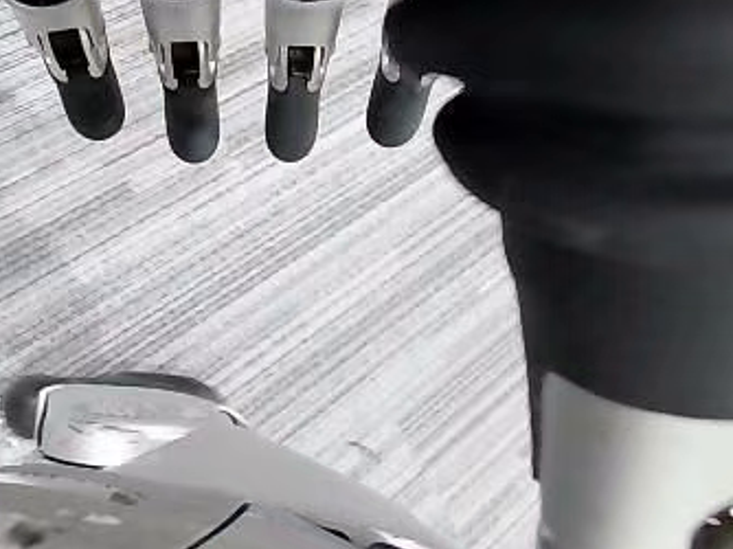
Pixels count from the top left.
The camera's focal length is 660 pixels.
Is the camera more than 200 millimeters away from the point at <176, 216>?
Yes.
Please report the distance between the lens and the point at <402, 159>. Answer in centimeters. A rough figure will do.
~76 centimeters.
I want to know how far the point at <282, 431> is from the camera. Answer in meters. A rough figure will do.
~0.64 meters.
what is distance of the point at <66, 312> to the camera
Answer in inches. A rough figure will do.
~21 inches.
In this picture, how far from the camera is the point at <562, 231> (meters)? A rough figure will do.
~0.07 meters.
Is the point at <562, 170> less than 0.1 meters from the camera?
Yes.
